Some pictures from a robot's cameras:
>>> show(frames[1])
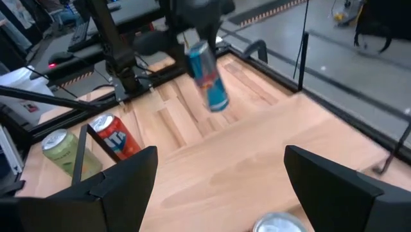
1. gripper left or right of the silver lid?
right
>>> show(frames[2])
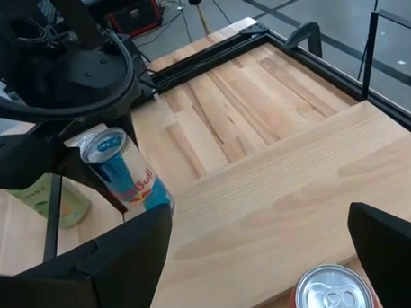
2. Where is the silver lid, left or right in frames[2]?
left
